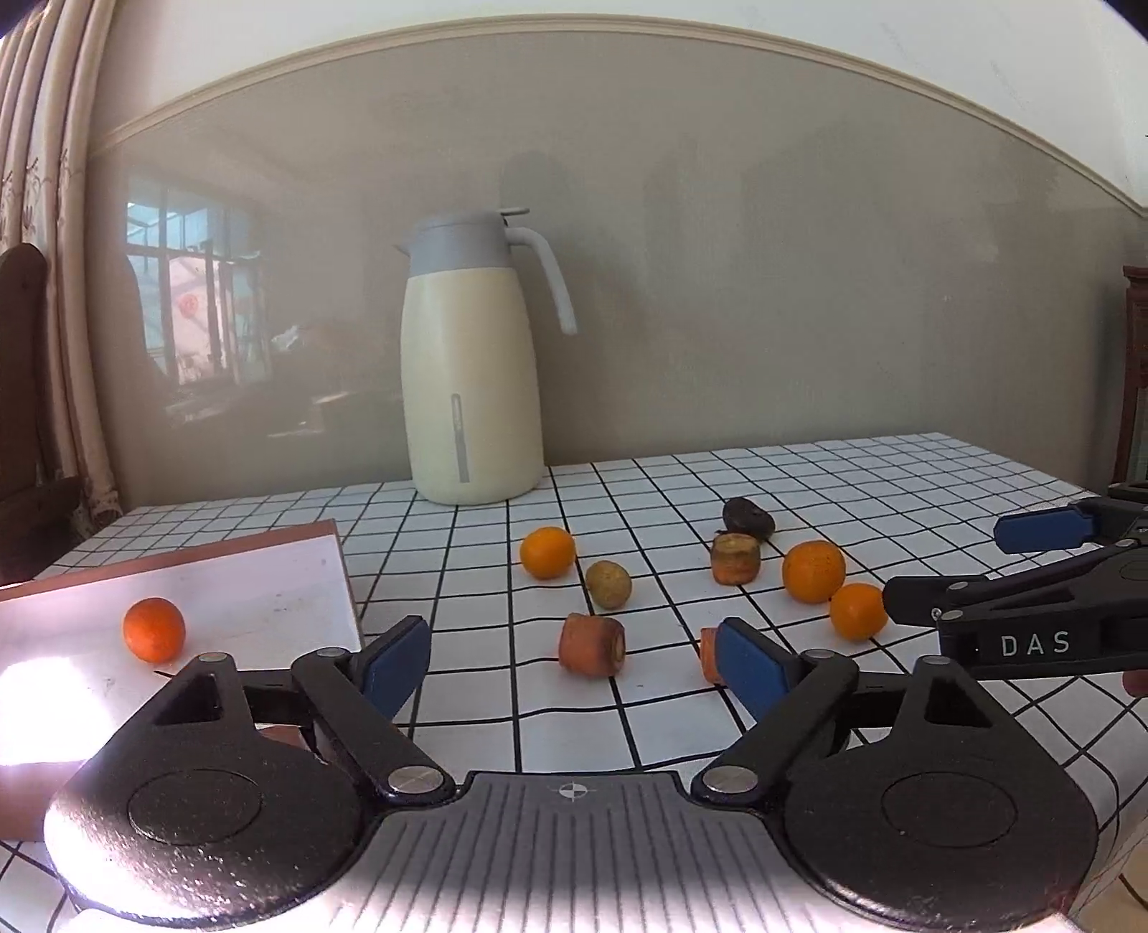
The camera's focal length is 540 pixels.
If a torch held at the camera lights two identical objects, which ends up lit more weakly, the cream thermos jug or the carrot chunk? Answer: The cream thermos jug.
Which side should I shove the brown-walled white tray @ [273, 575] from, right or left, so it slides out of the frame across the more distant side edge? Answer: Left.
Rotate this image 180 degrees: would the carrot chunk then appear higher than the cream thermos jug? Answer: Yes.
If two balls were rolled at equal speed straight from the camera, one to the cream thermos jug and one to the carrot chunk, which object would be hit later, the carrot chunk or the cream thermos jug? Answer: The cream thermos jug.
